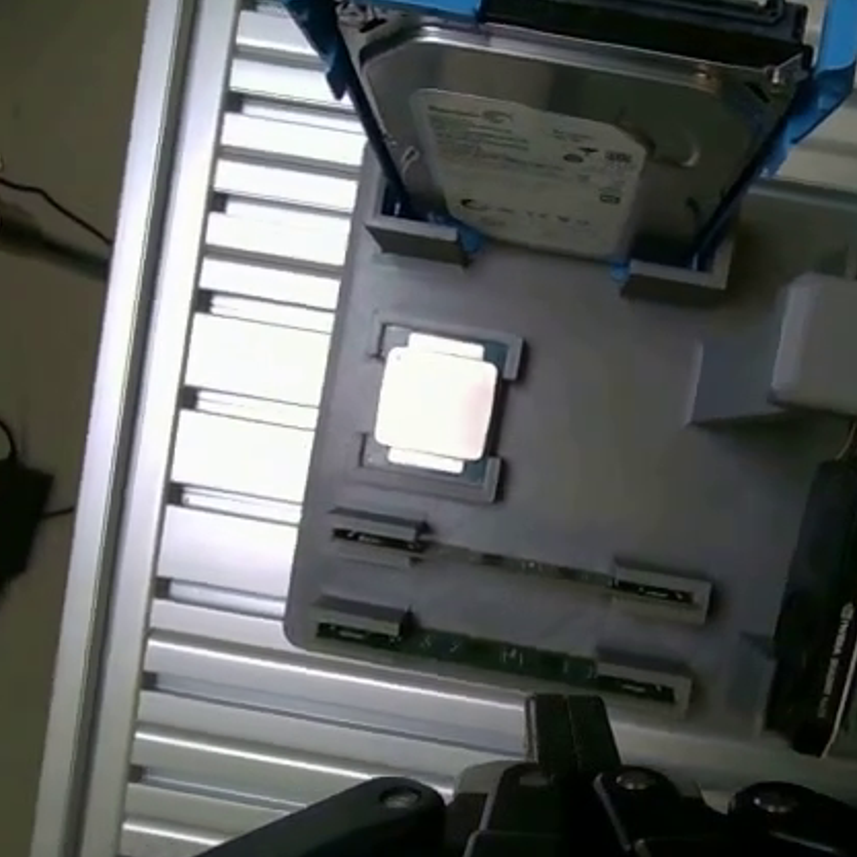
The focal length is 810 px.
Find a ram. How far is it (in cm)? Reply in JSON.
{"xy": [473, 650], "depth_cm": 31.4}
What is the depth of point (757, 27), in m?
0.16
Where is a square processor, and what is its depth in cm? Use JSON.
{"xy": [434, 395], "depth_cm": 30.2}
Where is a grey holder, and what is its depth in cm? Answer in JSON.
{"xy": [568, 481], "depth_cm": 31.5}
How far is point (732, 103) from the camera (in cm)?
17.4
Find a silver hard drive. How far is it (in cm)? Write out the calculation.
Pixel: (576, 140)
Edge pixels: (375, 121), (776, 134)
Span in the image = sqrt((776 - 375)**2 + (134 - 121)**2) = 401 px
Real span ~ 10.2 cm
Depth = focal length * real span / span in the image = 810 * 10.2 / 401 = 20.6 cm
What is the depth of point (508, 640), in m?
0.32
